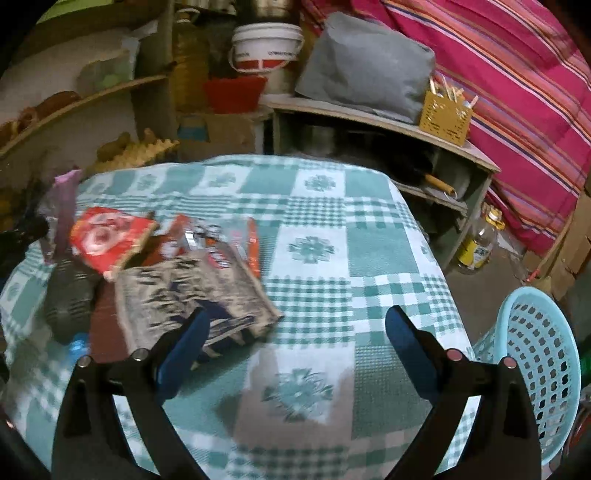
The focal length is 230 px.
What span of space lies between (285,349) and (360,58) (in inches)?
31.20

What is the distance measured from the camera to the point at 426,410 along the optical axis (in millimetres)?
117

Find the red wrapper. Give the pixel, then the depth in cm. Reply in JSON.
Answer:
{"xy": [110, 240], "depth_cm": 16.5}

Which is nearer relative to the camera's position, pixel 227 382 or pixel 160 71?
pixel 227 382

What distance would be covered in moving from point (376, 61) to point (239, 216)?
26.13 inches

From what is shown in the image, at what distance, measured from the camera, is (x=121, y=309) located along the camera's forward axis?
0.402 feet

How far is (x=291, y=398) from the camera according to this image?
134mm

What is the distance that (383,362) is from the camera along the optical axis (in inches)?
6.12

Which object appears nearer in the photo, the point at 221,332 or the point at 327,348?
the point at 221,332

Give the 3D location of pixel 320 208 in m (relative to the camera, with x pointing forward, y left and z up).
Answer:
(0.311, -0.033, 0.046)

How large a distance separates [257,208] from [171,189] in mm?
167

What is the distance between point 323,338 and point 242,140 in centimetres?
61.8

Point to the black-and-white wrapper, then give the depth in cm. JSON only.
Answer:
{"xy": [192, 291], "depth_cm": 15.6}

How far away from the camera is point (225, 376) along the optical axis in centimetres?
14.4

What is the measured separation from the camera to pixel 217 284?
17.2 cm

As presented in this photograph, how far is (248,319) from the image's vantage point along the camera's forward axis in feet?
0.524

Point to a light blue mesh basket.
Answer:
(535, 365)

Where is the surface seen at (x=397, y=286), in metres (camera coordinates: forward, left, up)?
(0.212, -0.103, -0.045)

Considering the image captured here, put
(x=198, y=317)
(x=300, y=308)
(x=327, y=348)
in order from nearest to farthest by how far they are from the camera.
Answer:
(x=198, y=317) → (x=327, y=348) → (x=300, y=308)

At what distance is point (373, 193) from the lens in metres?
0.346

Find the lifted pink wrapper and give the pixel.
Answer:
(64, 199)
